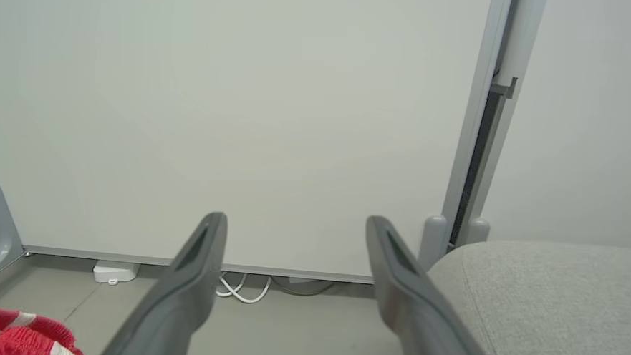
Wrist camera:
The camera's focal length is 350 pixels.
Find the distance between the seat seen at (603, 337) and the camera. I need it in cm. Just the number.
26.4
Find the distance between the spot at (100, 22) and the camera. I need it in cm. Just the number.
59.4
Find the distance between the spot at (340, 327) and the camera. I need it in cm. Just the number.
72.4
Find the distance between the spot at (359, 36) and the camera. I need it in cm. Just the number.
58.3
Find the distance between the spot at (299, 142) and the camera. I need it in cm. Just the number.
65.5
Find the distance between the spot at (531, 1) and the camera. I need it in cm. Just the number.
55.0
